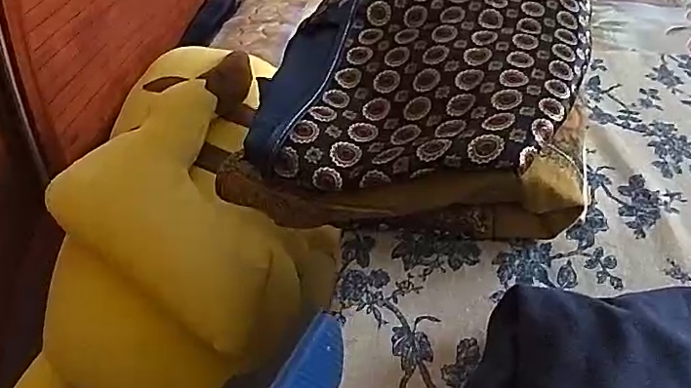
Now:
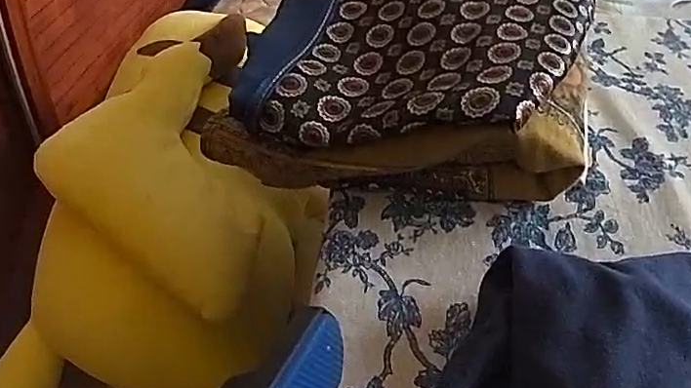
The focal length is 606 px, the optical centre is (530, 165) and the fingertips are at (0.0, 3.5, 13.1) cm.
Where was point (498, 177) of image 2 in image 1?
[502, 217]
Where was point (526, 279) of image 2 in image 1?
[531, 316]
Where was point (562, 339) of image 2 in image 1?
[565, 370]
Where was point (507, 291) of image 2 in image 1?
[513, 328]
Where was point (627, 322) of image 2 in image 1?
[626, 353]
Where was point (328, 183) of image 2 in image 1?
[339, 224]
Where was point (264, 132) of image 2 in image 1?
[279, 176]
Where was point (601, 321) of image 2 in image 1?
[602, 353]
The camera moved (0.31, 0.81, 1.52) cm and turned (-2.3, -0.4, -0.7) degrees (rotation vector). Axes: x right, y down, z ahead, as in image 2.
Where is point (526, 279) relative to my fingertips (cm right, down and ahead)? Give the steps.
Match in image 1: (531, 316)
Lens distortion: too large to triangulate
Estimated depth: about 22.1 cm
Right of the camera = (x - centre x) * depth / focal length = (526 - 530) * 22.1 / 606 = -0.1 cm
Down from the camera = (y - centre y) * depth / focal length = (279 - 165) * 22.1 / 606 = 4.2 cm
Offset = (right, down, depth) - fingertips = (-0.1, 4.2, 22.1) - (0.0, 3.5, 13.1) = (-0.1, 0.7, 9.0) cm
Is that point where the fingertips would close? no
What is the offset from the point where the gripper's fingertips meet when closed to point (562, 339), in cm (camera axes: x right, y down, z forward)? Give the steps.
Match in image 1: (565, 370)
Lens distortion: small
Corrected for the turn = (565, 370) rotated by (2.3, 0.4, 0.7) degrees = (566, 344)
Shift in y = 344 - 339 = 5 px, too small to triangulate
Estimated depth: about 20.6 cm
Right of the camera: about 1.1 cm
Down from the camera: about 6.1 cm
Offset = (right, down, depth) - fingertips = (1.1, 6.1, 20.6) - (0.0, 3.5, 13.1) = (1.1, 2.6, 7.5) cm
Is that point where the fingertips would close? no
